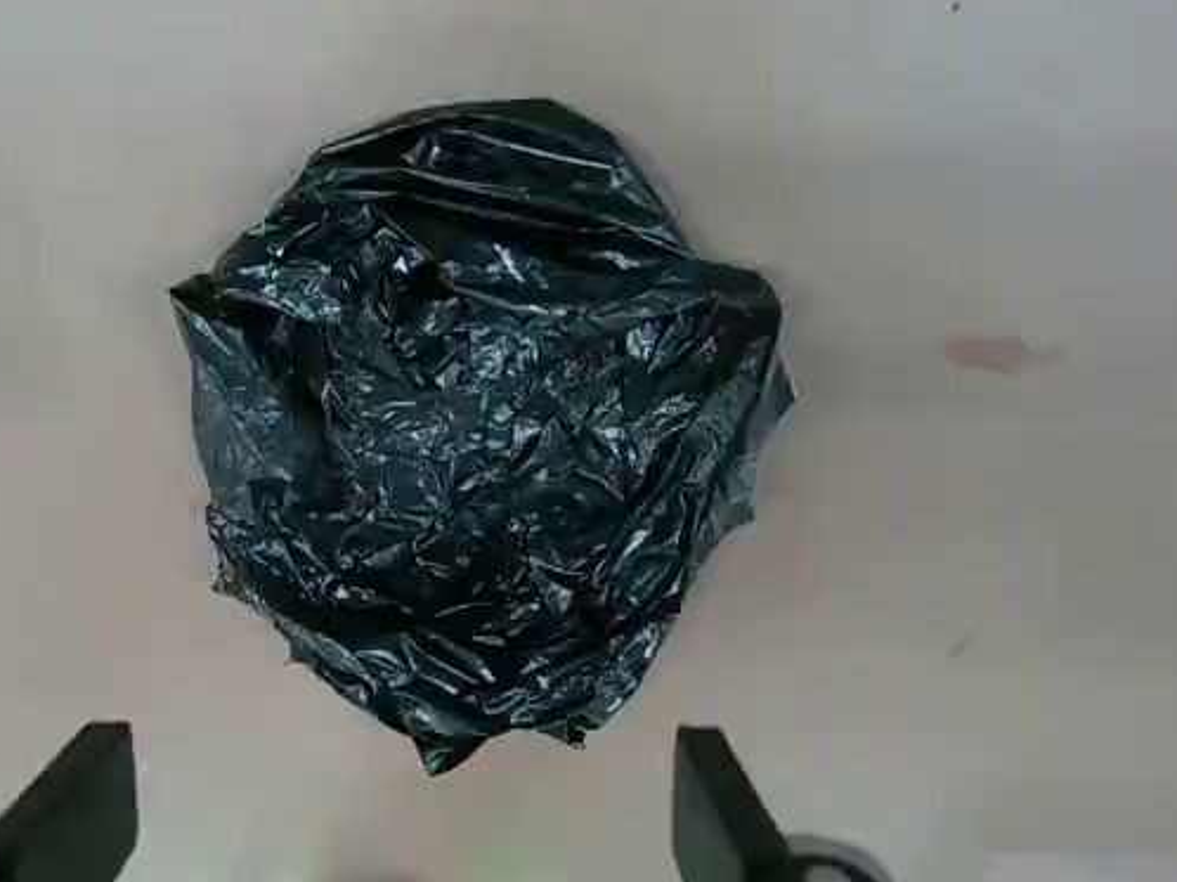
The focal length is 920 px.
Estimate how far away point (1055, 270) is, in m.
0.51
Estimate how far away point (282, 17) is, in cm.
47.4
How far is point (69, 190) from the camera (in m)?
0.51
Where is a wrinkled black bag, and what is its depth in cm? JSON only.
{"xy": [488, 407], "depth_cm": 54.4}
